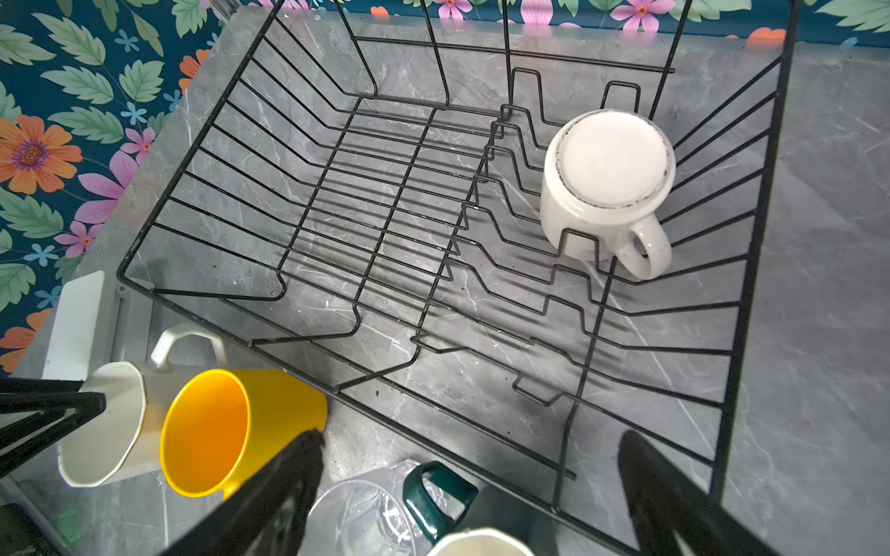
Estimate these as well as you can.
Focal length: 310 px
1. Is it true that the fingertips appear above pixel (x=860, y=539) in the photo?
Yes.
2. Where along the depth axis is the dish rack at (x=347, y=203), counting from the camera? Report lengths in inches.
It's 14.9 inches away.
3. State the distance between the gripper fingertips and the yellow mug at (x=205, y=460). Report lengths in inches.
It's 10.9 inches.
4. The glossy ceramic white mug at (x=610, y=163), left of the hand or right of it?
Looks like right.
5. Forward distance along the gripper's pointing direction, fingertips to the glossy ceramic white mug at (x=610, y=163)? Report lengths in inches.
5.8 inches along the approach axis.
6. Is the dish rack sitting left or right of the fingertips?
Confirmed: left.
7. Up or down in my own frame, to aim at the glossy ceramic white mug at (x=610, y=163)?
The answer is up.
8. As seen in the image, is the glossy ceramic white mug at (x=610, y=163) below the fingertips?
No.
